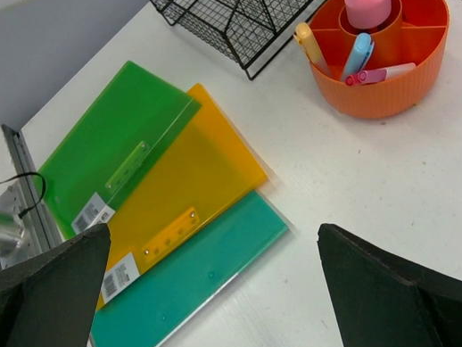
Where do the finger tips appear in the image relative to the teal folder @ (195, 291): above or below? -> above
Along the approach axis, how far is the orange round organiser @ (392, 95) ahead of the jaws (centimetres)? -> 23.7
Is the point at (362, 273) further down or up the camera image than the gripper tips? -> down
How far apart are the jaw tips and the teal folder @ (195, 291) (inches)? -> 12.9
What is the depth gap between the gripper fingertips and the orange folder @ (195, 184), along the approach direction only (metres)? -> 0.253
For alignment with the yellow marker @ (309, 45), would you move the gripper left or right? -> right
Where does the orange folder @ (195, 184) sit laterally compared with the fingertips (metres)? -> left by 0.028
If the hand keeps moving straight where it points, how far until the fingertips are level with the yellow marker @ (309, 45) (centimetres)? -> 27.1
